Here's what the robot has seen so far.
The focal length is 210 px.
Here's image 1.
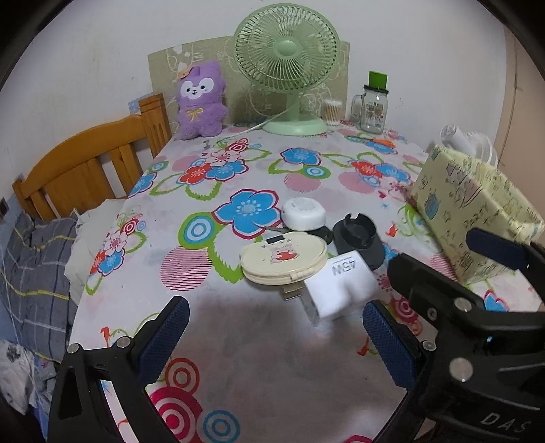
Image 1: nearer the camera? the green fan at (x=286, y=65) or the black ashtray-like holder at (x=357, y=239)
black ashtray-like holder

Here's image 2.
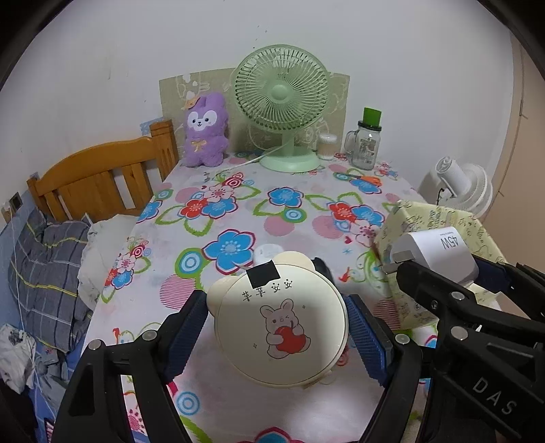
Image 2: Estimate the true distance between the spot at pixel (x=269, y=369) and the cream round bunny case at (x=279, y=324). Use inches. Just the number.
1.0

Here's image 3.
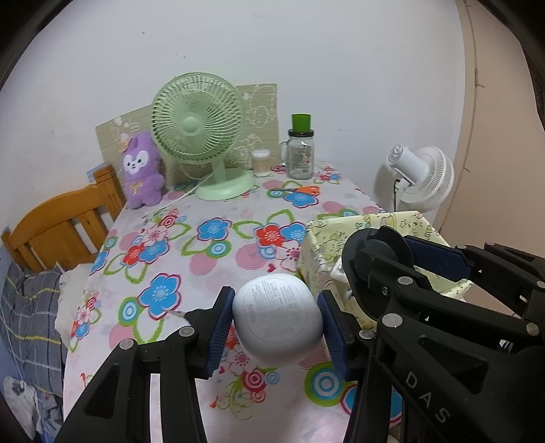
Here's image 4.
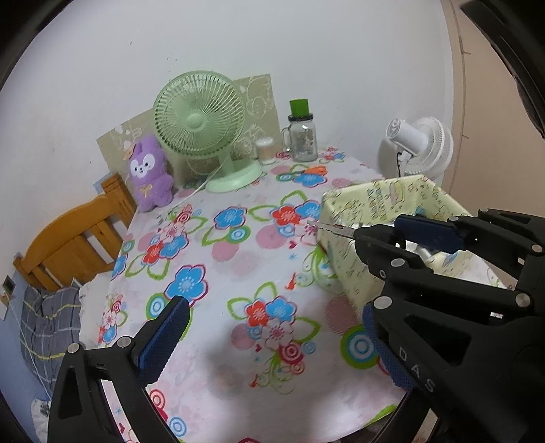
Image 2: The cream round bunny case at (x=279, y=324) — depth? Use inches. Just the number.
4.1

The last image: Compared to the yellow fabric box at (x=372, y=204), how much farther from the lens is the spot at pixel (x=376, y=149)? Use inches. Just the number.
19.3

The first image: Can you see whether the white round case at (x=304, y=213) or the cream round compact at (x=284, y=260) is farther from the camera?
white round case

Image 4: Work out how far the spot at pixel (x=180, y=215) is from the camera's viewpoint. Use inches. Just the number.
19.5

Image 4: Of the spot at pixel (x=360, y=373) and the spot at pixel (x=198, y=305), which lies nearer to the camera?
spot at pixel (x=360, y=373)

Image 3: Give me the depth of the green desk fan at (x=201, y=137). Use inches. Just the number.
14.8

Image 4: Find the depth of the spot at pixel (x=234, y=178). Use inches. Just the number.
21.3

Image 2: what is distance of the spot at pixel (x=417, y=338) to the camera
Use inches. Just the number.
8.0

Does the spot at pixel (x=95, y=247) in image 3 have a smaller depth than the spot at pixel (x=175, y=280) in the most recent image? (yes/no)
no

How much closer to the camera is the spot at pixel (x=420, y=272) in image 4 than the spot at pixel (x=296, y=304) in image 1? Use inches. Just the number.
3.8

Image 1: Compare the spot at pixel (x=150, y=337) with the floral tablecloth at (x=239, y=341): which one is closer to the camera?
spot at pixel (x=150, y=337)

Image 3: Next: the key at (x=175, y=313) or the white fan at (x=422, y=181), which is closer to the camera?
key

